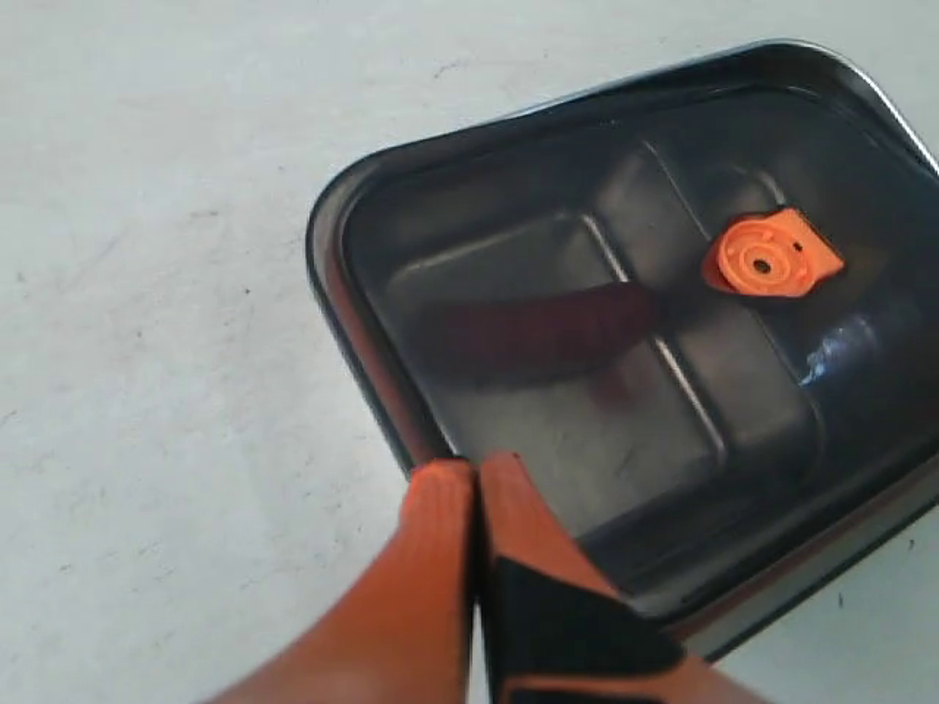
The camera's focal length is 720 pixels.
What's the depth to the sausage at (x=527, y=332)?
25 cm

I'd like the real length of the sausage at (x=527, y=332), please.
9 cm

